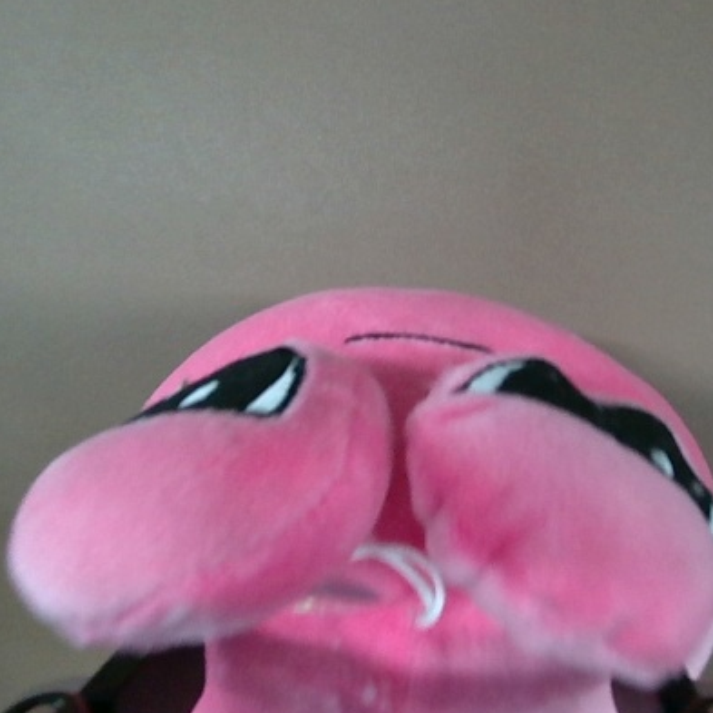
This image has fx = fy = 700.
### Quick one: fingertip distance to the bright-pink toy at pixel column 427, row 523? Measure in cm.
Measured from the fingertips, the bright-pink toy at pixel column 427, row 523 is 6.4 centimeters away.

